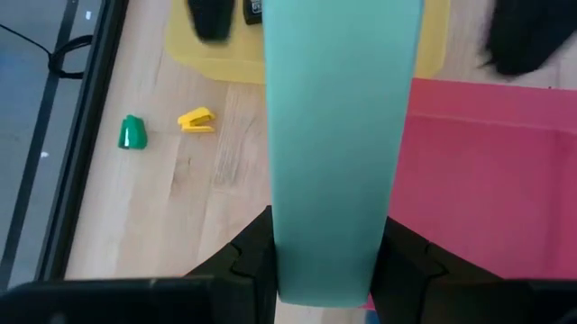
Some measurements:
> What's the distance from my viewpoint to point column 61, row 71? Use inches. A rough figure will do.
Approximately 48 inches
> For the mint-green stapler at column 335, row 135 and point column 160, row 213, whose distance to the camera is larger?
Point column 160, row 213
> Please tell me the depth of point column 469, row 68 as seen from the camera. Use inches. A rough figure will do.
Approximately 11 inches
